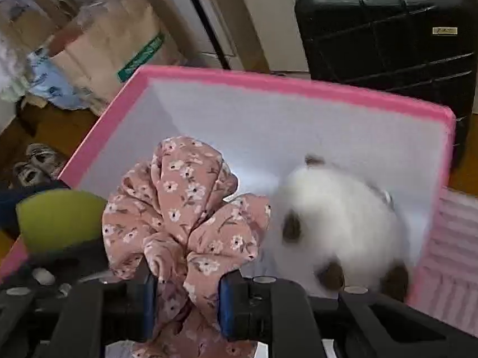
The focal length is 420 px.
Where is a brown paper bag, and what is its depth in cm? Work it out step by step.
Pixel: (118, 34)
Edges: (64, 74), (159, 19)
Size in the image = sqrt((159 - 64)**2 + (74 - 19)**2) = 110 px
Physical size ~ 31.6 cm
Distance from the camera = focal length * physical size / size in the image = 420 * 31.6 / 110 = 120.7 cm
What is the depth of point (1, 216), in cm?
19.4
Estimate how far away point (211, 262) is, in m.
0.129
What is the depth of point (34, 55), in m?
1.279
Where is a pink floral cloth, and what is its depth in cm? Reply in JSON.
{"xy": [168, 216], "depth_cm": 14.7}
